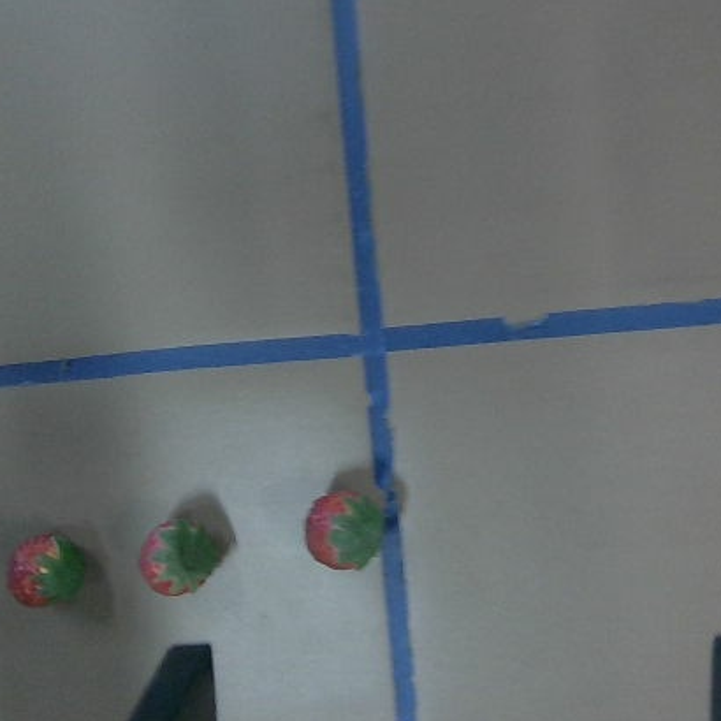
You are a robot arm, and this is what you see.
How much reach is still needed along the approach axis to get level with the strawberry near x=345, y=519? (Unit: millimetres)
155 millimetres

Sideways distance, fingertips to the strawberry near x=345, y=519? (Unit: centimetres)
left: 3.4 centimetres

